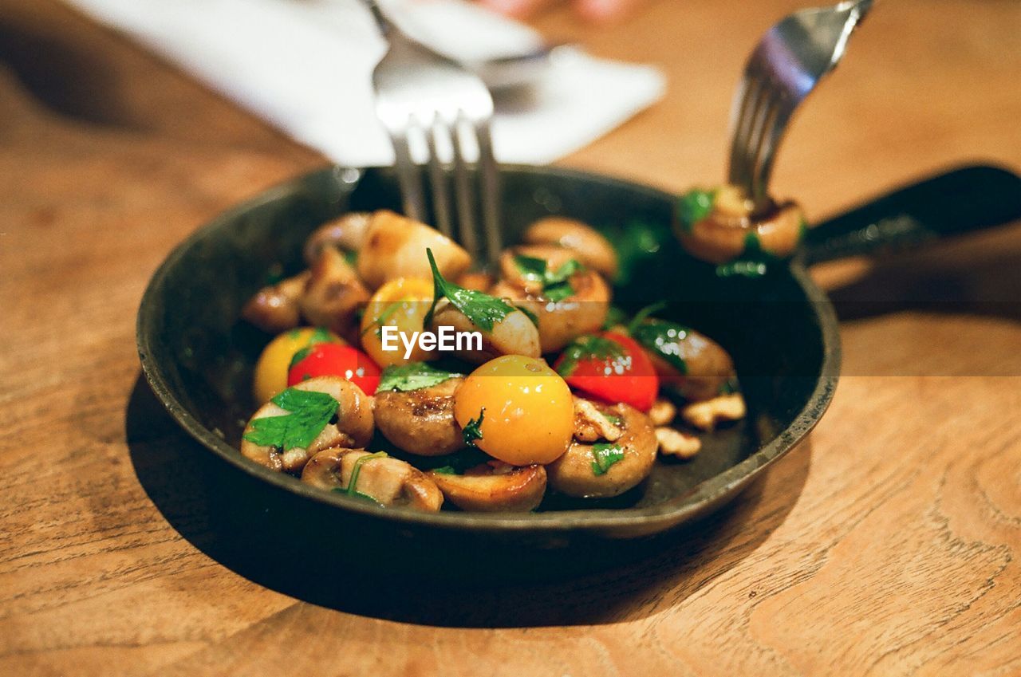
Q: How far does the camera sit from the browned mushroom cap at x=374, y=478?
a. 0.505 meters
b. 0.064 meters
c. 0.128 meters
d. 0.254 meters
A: d
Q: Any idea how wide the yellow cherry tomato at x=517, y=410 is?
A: 0.028 meters.
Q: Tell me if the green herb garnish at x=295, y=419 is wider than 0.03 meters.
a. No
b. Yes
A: a
